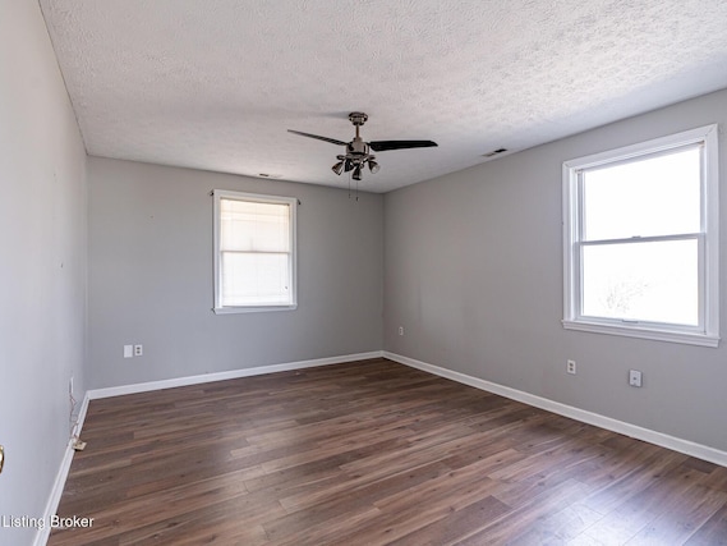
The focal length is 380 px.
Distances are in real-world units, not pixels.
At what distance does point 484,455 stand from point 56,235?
125 inches

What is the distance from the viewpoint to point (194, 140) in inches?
139

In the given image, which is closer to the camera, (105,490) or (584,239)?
(105,490)

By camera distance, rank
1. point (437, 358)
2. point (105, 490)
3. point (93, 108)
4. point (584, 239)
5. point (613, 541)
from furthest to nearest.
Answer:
point (437, 358)
point (584, 239)
point (93, 108)
point (105, 490)
point (613, 541)

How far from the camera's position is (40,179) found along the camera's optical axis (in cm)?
185

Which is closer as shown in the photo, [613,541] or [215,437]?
[613,541]

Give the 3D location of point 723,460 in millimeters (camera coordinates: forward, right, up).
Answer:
(2619, 2441, -1274)

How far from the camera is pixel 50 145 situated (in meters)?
2.10

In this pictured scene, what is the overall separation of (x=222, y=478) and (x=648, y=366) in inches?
127

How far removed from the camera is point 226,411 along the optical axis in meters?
3.63

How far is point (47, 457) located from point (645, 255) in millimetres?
4244

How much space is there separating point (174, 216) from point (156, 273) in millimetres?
678

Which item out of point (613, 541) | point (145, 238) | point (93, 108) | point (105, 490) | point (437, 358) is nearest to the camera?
point (613, 541)

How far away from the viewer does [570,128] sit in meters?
3.35

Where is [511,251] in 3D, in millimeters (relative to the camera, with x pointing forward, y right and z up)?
(4055, 1563, 228)

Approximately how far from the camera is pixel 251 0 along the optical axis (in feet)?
5.86

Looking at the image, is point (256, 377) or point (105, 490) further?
point (256, 377)

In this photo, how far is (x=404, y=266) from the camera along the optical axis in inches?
221

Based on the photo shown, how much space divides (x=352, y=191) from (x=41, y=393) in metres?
4.46

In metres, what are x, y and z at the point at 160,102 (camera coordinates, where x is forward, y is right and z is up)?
(2.79, -1.49, 1.25)

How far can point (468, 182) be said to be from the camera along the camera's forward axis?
4578 millimetres

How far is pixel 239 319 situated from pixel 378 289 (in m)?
2.19

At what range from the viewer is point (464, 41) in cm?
211
